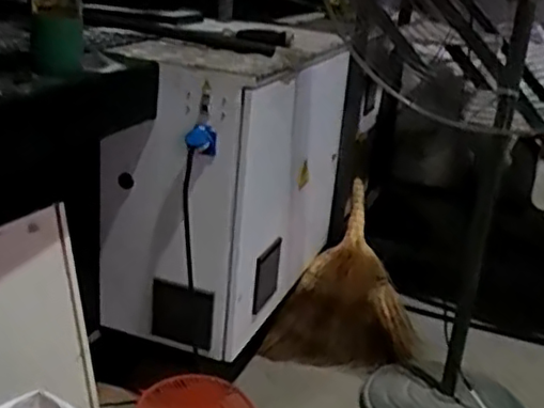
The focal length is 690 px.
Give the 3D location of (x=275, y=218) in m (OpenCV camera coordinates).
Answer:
(0.007, 0.034, 1.635)

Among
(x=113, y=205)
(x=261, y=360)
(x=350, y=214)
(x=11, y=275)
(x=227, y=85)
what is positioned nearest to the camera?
(x=11, y=275)

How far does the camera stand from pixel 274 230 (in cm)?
163.5

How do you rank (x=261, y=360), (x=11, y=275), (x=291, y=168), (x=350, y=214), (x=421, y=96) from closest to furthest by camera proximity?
(x=11, y=275)
(x=291, y=168)
(x=261, y=360)
(x=350, y=214)
(x=421, y=96)

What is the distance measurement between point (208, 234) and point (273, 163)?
23.2 centimetres

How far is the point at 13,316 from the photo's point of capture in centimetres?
117.7

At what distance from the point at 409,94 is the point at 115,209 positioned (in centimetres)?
126.8

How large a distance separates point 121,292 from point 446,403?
0.83 meters

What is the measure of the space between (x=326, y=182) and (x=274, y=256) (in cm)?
45.8

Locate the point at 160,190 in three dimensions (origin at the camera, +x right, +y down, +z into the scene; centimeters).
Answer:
(-24.2, -2.9, 150.5)

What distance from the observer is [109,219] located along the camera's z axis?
5.010 ft

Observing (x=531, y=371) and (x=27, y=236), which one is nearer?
(x=27, y=236)

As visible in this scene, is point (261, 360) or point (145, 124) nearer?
point (145, 124)

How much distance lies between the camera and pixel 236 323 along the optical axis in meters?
1.54

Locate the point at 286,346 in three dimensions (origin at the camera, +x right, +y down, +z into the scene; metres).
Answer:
(0.041, 0.391, 1.908)

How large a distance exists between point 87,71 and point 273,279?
70.4cm

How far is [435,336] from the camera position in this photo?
1.93 m

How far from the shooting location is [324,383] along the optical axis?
178.5cm

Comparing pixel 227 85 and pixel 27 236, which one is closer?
pixel 27 236

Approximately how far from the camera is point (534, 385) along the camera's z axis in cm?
197.8

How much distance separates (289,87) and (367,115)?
83.2cm

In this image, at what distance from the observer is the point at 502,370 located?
6.642 ft

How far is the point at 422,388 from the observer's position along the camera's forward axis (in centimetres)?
175.4
